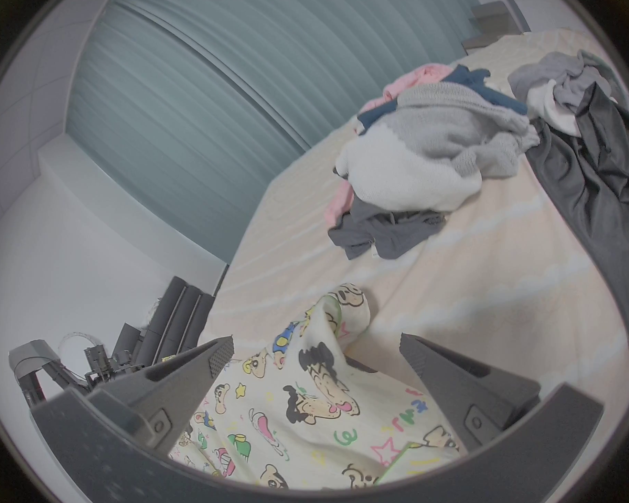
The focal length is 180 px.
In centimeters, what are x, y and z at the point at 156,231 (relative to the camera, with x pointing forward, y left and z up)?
(148.5, 166.6, 20.5)

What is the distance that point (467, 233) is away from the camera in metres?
0.15

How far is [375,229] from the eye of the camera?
20.1 centimetres

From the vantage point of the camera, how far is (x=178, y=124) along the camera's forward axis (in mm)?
947

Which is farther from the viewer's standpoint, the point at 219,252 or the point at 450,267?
the point at 219,252

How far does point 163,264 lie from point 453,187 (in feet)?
7.06

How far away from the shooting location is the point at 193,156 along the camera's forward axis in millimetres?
1156

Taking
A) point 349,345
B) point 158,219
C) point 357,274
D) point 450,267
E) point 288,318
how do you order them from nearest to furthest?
point 450,267, point 349,345, point 357,274, point 288,318, point 158,219

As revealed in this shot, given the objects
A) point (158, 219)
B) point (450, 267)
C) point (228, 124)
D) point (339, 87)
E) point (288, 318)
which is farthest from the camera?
point (158, 219)

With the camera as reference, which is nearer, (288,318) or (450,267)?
(450,267)

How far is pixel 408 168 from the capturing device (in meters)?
0.15

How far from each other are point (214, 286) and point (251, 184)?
1.26 m

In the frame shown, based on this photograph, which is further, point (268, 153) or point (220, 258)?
point (220, 258)

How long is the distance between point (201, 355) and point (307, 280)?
0.727ft

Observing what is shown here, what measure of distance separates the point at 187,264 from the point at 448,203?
2.18 metres

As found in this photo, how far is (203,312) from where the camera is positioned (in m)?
1.63

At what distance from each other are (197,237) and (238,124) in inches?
52.63

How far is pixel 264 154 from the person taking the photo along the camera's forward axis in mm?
1177

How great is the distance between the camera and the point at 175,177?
49.73 inches

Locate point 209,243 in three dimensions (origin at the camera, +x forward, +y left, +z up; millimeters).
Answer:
(1881, 1225, 91)

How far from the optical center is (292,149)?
1141 mm

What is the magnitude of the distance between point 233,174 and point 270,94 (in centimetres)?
68.9

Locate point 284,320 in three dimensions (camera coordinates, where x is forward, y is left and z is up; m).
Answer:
(0.260, 0.046, -0.106)
